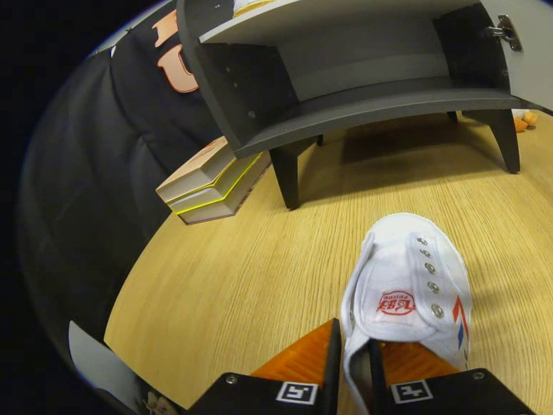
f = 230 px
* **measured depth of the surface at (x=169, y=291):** 320 mm
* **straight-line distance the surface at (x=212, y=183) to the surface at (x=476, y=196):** 367 mm
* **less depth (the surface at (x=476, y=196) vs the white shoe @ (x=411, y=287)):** the white shoe @ (x=411, y=287)
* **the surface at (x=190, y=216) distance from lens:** 455 mm
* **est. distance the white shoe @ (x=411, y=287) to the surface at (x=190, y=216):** 430 mm
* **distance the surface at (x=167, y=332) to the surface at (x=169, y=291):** 82 mm
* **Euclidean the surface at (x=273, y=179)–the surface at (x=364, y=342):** 387 mm
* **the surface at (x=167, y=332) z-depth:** 249 mm
